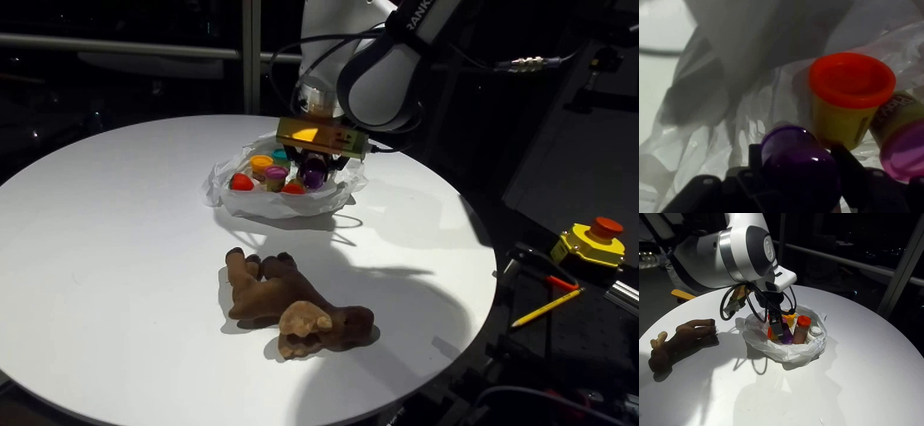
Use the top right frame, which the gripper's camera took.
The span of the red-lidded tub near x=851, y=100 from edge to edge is 41 mm.
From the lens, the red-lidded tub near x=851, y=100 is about 145 mm away.
